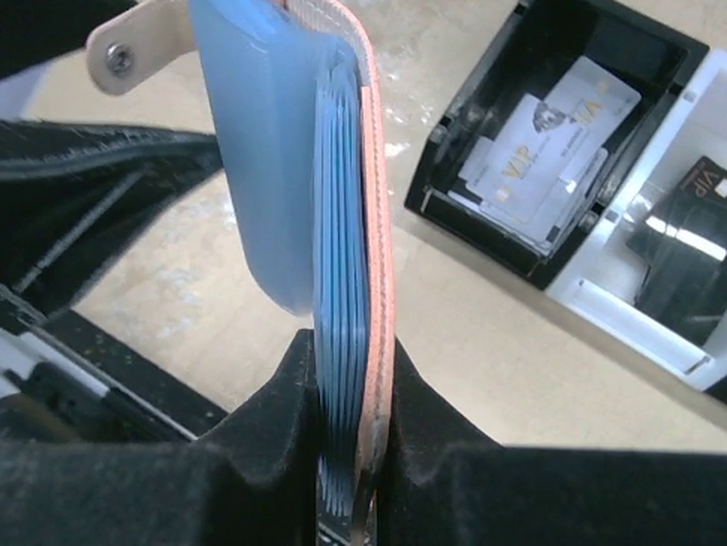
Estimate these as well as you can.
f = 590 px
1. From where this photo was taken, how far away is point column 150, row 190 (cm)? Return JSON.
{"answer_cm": 17.4}
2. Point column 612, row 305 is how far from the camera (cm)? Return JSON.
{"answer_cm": 39.4}
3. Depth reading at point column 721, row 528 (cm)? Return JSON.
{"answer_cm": 3.2}
